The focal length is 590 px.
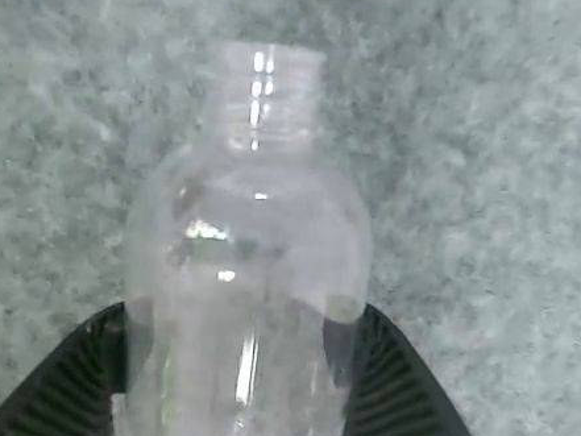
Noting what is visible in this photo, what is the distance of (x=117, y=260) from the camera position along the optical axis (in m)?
0.13

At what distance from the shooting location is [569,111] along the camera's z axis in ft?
0.53

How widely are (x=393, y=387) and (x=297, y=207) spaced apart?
0.144 ft

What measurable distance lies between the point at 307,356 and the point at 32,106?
0.08 metres

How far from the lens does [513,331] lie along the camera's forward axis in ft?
0.55

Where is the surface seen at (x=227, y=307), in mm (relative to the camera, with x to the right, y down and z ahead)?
(-14, 20, 128)

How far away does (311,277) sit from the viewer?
0.13m

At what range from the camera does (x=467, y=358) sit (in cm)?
16.4

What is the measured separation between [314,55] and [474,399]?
0.10m

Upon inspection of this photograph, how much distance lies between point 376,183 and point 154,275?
0.191ft

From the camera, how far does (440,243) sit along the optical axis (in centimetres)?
15.6

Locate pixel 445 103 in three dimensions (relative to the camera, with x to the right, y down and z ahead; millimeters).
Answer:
(38, -28, 150)

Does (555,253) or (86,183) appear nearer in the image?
(86,183)

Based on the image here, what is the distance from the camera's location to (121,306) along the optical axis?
0.415 feet

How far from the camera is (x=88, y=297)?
13.0cm

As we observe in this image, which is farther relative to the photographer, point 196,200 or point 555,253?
point 555,253

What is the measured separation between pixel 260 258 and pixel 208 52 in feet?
0.15

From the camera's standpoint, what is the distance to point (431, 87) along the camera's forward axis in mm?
148

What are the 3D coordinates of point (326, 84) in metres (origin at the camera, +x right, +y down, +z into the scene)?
(0.008, -0.031, 0.139)

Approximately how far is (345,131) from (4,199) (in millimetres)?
78
